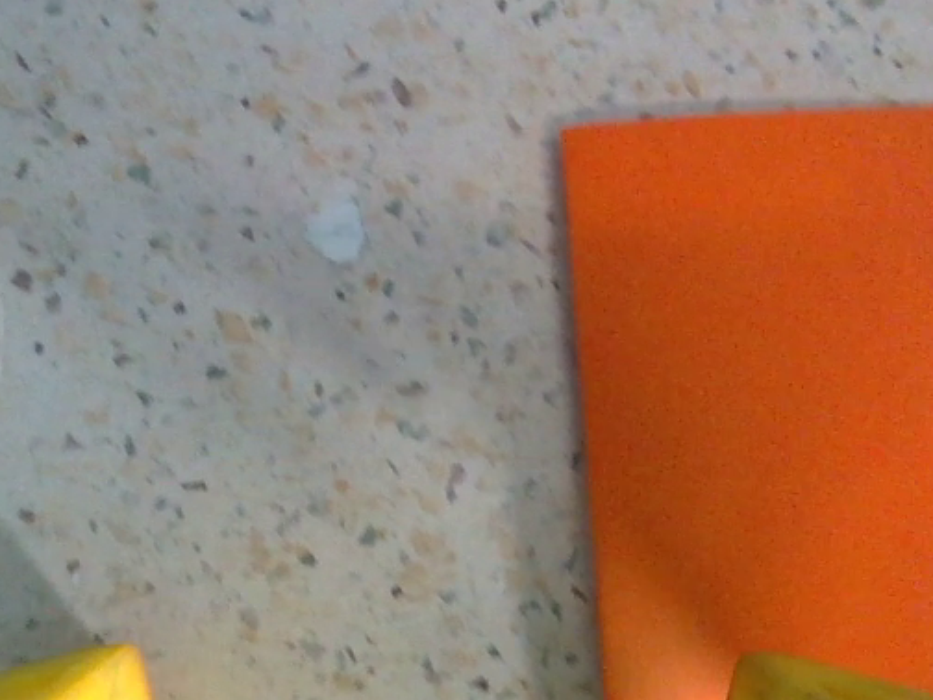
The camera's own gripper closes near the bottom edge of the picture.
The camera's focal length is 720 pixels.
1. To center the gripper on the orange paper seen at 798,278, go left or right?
right
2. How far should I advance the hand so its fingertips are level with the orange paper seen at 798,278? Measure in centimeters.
~3.5 cm
